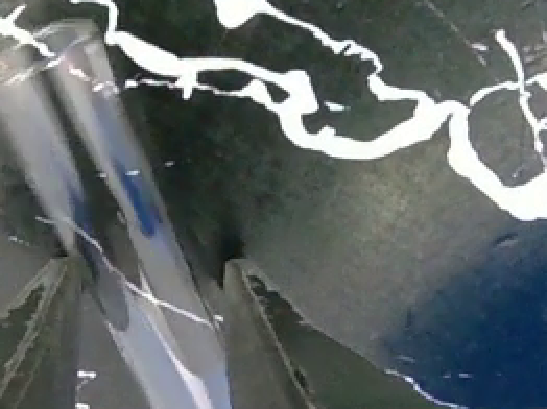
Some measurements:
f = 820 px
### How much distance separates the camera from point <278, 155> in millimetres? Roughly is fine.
142 mm

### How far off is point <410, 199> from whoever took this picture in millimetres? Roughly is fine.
150 mm

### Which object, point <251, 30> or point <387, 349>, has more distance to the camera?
point <387, 349>

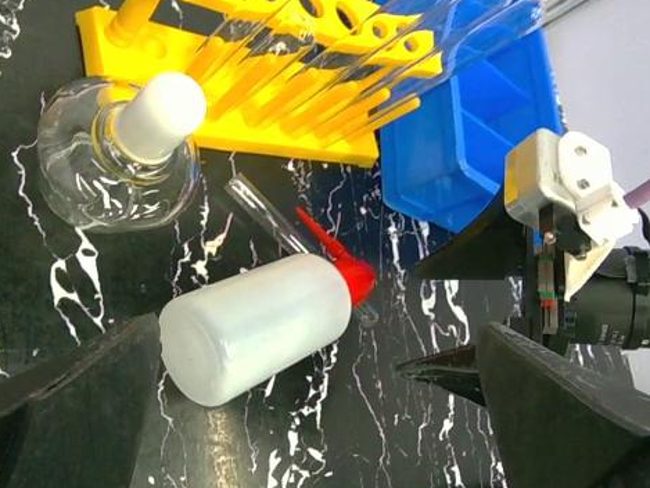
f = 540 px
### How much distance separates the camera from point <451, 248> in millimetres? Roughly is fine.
370 mm

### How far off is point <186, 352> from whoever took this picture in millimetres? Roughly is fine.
267 mm

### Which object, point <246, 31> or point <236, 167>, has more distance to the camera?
point <236, 167>

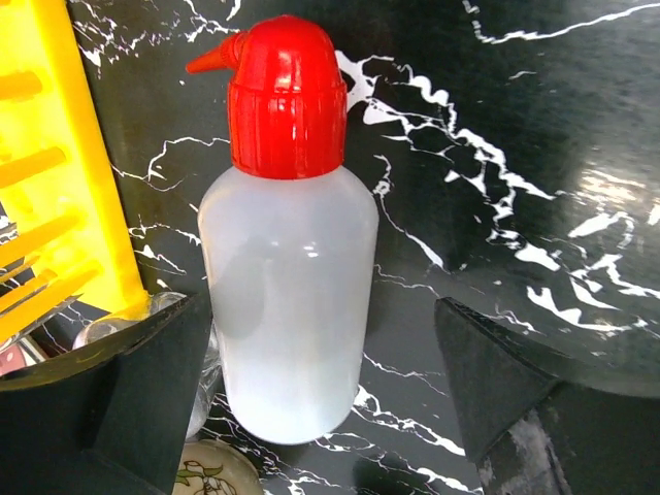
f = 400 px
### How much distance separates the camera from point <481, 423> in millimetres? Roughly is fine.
106 mm

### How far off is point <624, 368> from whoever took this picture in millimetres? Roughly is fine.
153 mm

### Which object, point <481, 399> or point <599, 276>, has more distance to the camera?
point <599, 276>

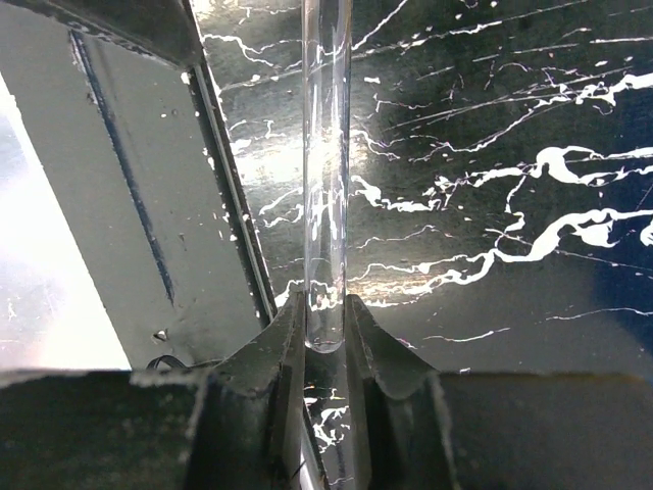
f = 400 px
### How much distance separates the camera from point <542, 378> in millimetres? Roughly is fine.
34 mm

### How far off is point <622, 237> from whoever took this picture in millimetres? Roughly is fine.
224 mm

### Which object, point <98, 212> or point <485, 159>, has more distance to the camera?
point <98, 212>

